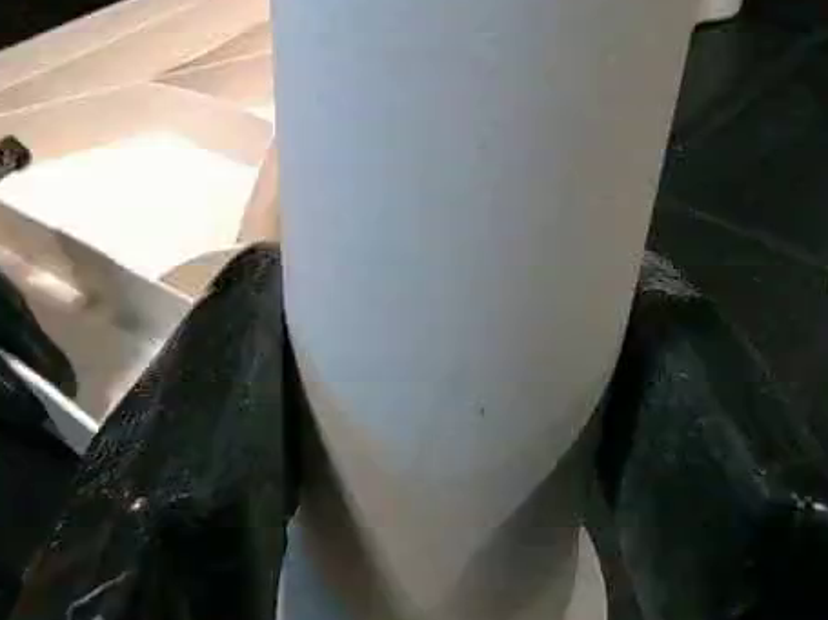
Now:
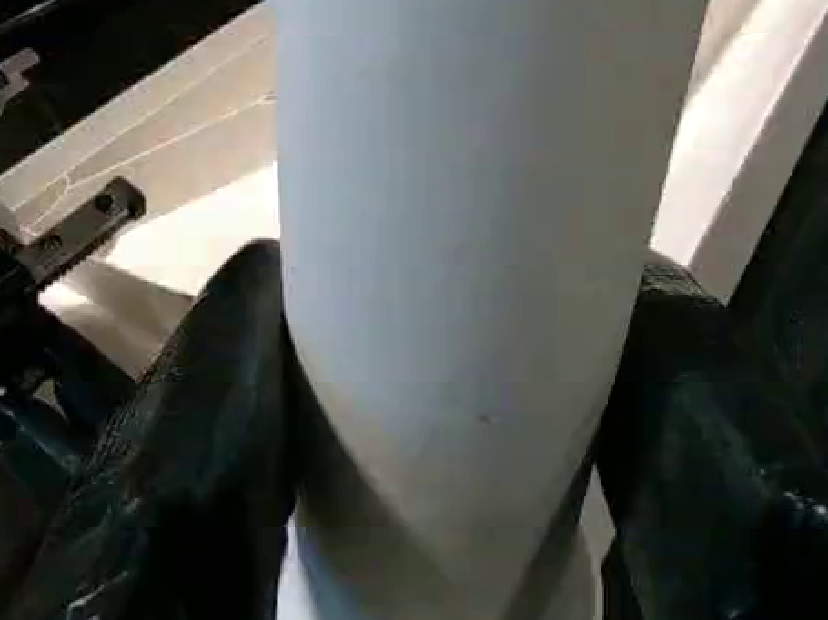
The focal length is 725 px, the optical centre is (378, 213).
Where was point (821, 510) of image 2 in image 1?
on the gripper
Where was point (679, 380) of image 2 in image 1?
on the gripper
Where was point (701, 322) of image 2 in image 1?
on the gripper
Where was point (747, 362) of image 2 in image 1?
on the gripper
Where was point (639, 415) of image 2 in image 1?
on the gripper
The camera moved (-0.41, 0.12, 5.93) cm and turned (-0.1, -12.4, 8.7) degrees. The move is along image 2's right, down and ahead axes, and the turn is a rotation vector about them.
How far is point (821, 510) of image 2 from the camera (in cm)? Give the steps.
In image 1: it moves with the camera, so can't triangulate
Depth ≈ 5.0 cm
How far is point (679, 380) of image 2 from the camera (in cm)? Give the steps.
In image 1: it moves with the camera, so can't triangulate
Depth ≈ 6.3 cm
